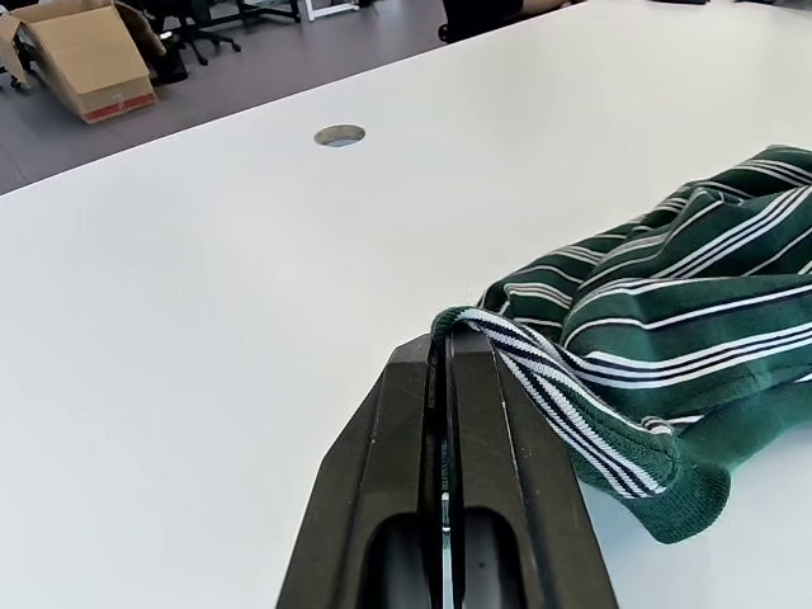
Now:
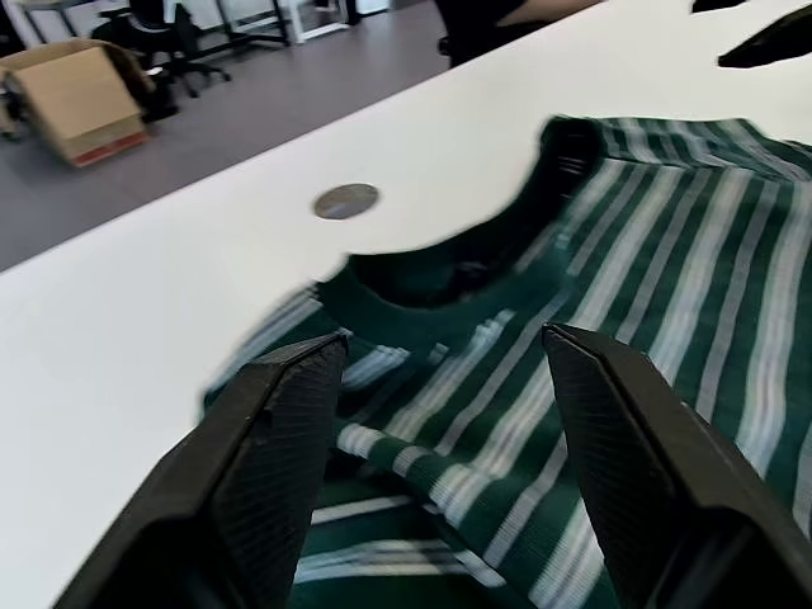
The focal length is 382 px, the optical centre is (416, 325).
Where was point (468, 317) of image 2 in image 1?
moved
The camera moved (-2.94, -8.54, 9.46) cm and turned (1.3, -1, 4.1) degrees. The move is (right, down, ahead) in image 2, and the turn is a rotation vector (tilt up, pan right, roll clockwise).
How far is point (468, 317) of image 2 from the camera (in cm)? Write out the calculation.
Same point in image 1: it moved, so can't triangulate
Estimated depth ≈ 21.9 cm
